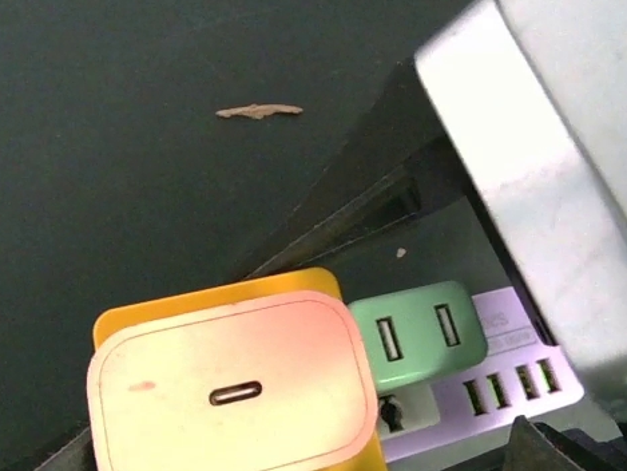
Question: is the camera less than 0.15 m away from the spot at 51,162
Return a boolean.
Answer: False

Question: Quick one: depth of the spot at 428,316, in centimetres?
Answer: Around 15 cm

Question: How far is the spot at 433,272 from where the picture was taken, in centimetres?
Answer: Around 24 cm

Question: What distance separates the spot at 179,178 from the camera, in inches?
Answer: Around 9 in

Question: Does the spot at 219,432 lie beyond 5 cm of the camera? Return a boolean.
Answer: True

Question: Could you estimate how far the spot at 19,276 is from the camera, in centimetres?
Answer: Around 21 cm

